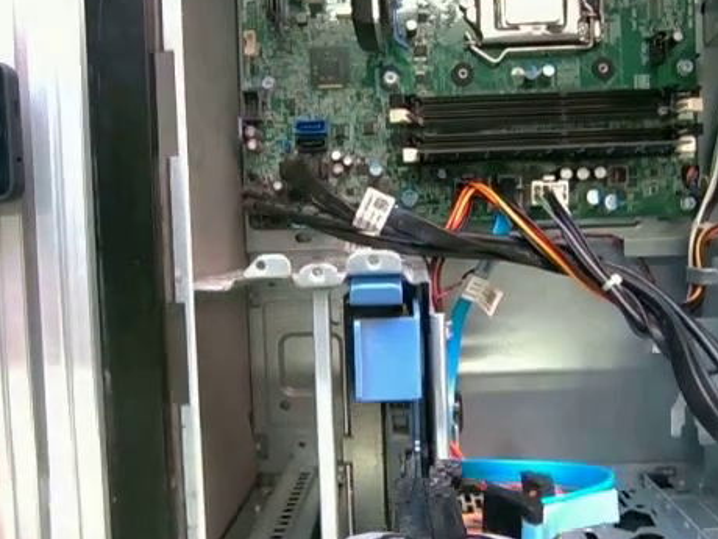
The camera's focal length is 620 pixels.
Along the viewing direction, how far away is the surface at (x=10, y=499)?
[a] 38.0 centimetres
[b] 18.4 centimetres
[a]

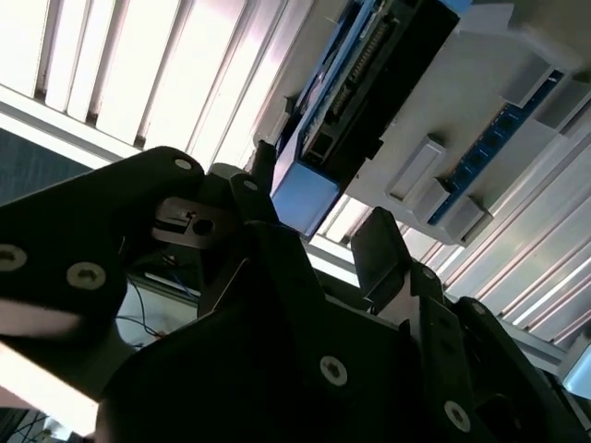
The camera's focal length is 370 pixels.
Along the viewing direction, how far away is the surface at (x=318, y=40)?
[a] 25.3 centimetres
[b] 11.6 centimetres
[a]

